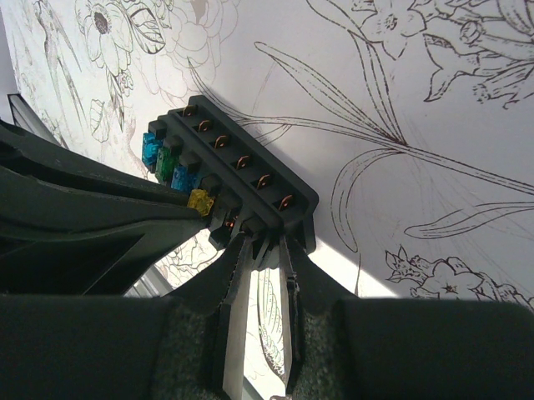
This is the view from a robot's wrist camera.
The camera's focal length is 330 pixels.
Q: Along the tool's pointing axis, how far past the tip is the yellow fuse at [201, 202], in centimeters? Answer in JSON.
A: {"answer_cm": 1.6}
